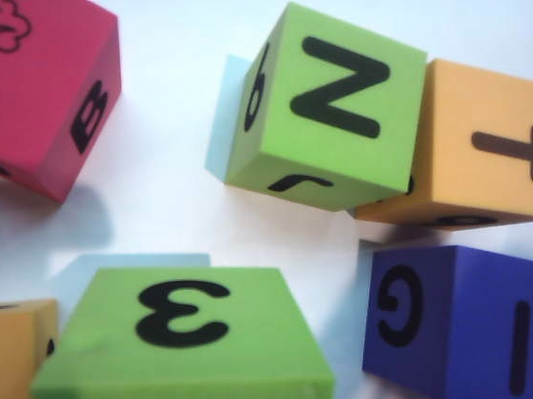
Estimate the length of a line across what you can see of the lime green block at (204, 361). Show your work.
True span ≈ 4.8 cm
Endpoints: (47, 361), (324, 361)
Span in the image = 324 − 47 = 277 px
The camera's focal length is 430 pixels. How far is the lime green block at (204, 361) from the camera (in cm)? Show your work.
Distance from the camera = focal length × true span / span in the image = 430 × 4.8 / 277 = 7.5 cm
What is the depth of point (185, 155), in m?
0.173
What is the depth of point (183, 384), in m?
0.070
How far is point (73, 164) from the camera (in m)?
0.147
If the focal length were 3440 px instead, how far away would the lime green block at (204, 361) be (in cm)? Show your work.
Distance from the camera = focal length × true span / span in the image = 3440 × 4.8 / 277 = 59.6 cm
